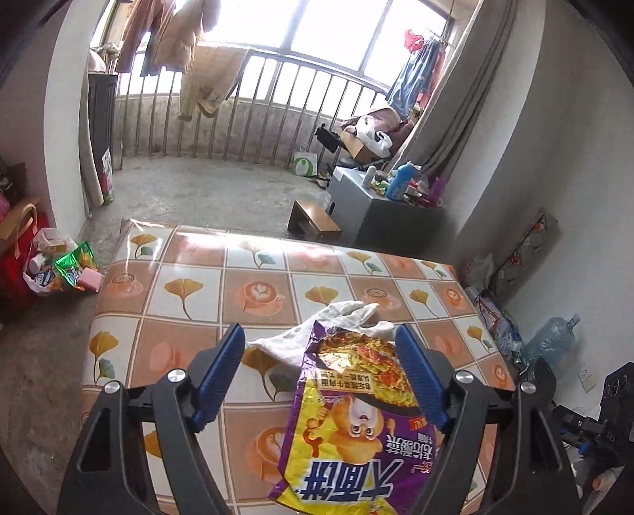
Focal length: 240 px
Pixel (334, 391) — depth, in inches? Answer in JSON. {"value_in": 7.5}
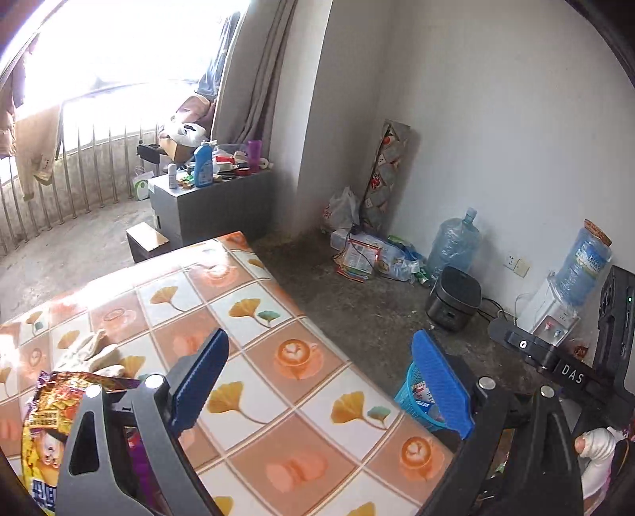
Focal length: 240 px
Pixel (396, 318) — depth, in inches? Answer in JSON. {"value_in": 42.3}
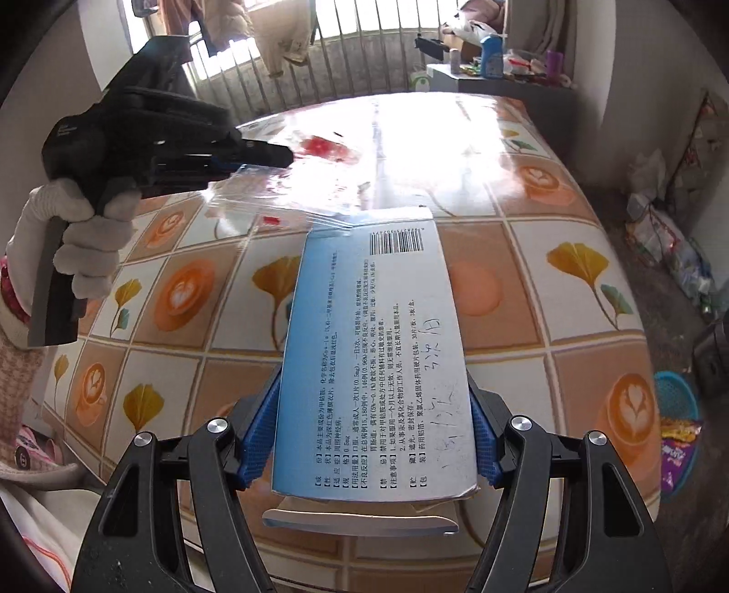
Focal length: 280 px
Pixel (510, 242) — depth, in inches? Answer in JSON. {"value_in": 6.3}
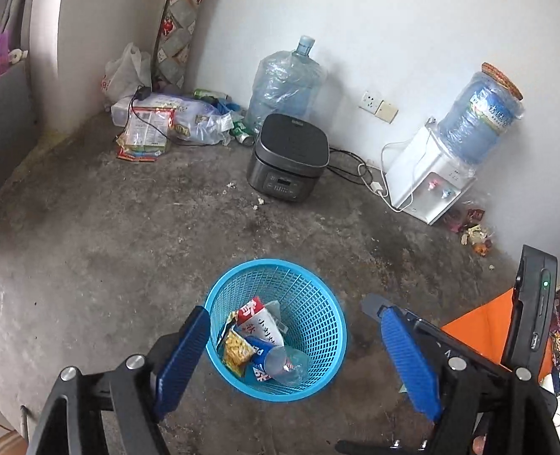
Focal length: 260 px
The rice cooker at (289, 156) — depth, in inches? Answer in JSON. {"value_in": 29.6}
